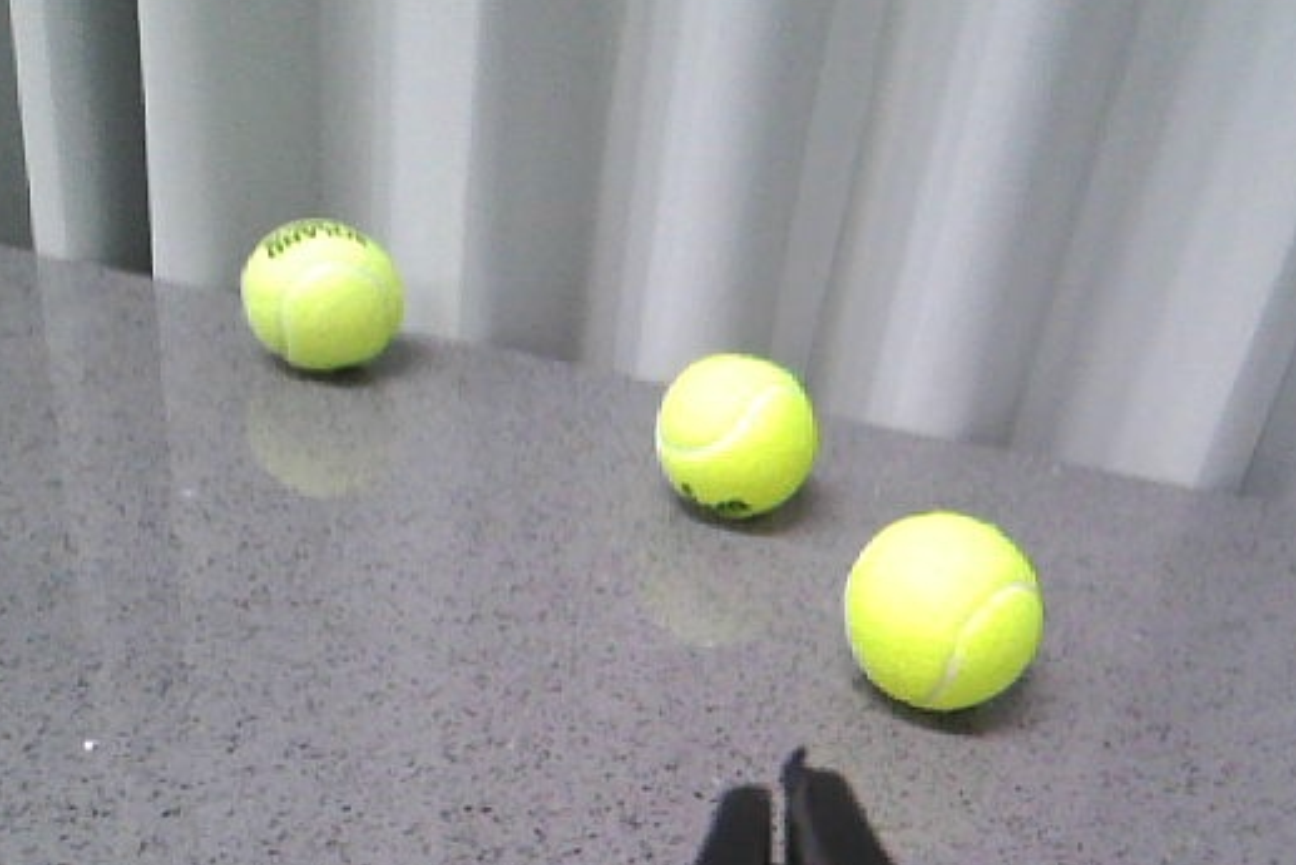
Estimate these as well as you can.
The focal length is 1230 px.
Operator: would the tennis ball at <941, 592> be more than 3 cm across
Answer in JSON.
Robot: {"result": true}
Operator: If I'm looking through this camera, how far away is the tennis ball at <941, 592>, in centimetres? No need to be exact. Answer in JSON.
Robot: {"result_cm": 40}
